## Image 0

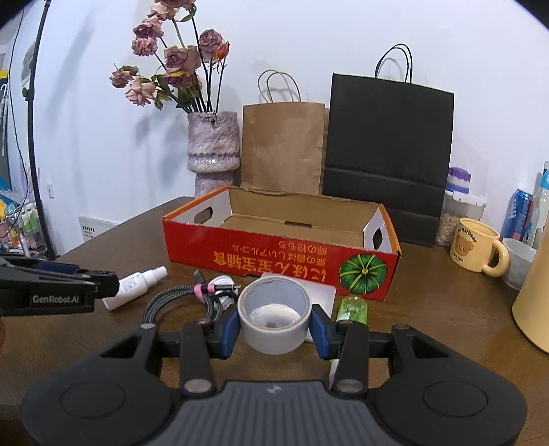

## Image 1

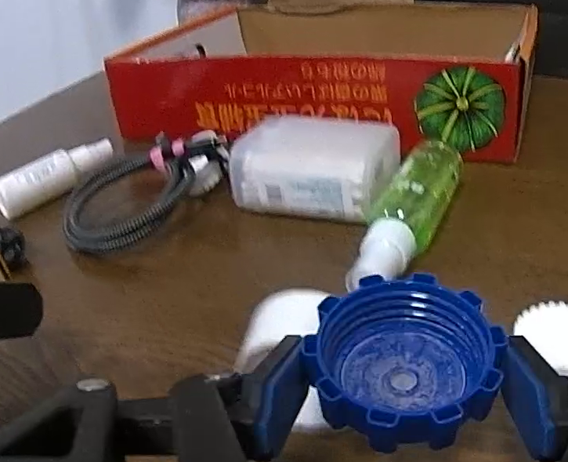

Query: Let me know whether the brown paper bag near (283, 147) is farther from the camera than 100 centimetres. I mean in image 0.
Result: No.
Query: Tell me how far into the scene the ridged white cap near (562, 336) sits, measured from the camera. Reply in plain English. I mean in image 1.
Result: From where the picture was taken, the ridged white cap near (562, 336) is about 19.6 centimetres away.
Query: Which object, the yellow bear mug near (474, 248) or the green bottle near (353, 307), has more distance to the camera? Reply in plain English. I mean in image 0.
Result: Looking at the yellow bear mug near (474, 248) and the green bottle near (353, 307), the one further back is the yellow bear mug.
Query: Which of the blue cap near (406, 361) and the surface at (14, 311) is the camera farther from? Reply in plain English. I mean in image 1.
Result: Comparing how far the blue cap near (406, 361) and the surface at (14, 311) are from the camera, the farther is the surface at (14, 311).
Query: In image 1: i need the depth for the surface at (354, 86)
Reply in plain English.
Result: The z-distance from the camera to the surface at (354, 86) is 37.7 centimetres.
